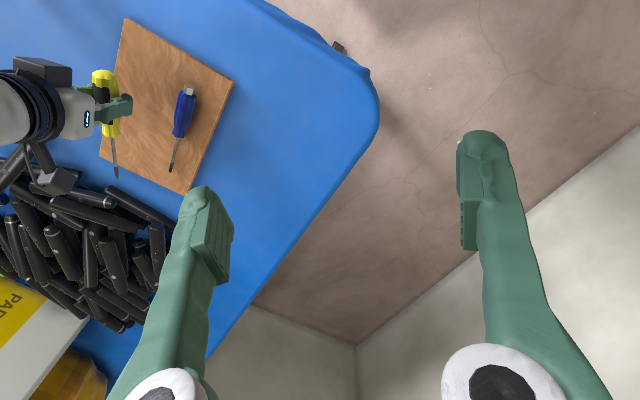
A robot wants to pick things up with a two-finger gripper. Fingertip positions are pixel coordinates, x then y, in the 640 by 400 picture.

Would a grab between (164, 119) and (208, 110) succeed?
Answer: Yes

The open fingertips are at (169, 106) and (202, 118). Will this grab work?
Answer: Yes

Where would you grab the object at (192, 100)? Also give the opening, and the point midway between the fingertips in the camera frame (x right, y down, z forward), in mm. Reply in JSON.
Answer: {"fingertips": [[168, 126], [192, 137]], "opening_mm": 42, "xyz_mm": [-240, -118, 528]}

